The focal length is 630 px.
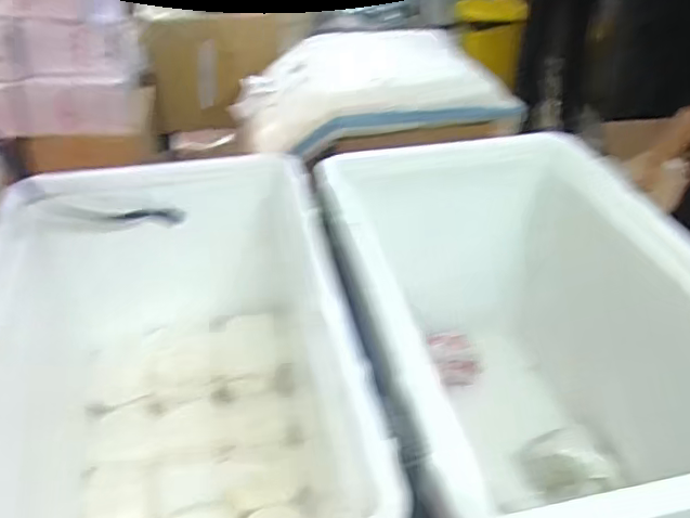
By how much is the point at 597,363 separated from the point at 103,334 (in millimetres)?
564

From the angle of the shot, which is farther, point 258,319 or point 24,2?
point 24,2

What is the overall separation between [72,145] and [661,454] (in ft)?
4.226

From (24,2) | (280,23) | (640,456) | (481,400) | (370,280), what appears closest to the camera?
(370,280)

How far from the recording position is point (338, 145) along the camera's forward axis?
1.497 metres

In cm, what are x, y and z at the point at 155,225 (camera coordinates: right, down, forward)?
(-21.9, -3.8, 72.8)

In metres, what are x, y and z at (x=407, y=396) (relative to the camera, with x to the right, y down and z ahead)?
(0.044, 0.096, 0.443)

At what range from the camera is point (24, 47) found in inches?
54.50

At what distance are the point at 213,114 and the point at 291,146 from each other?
0.638m

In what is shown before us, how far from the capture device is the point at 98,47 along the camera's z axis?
54.95 inches

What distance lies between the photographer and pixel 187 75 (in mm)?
1896

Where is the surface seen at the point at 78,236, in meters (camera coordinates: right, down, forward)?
(-0.291, -0.024, 0.688)

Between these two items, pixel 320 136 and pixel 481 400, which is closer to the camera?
pixel 481 400

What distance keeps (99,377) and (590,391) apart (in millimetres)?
571

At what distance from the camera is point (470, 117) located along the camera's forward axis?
1.519 meters

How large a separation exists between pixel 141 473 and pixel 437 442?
449mm

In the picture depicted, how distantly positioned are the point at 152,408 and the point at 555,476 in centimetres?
47.9

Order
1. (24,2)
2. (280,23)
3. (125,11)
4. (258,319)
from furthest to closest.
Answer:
(280,23) → (125,11) → (24,2) → (258,319)

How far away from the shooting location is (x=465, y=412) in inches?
42.52

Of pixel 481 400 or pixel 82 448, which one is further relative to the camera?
pixel 481 400

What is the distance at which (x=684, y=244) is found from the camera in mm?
584

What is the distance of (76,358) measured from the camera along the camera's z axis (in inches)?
28.35

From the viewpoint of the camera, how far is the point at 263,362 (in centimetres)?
79.6
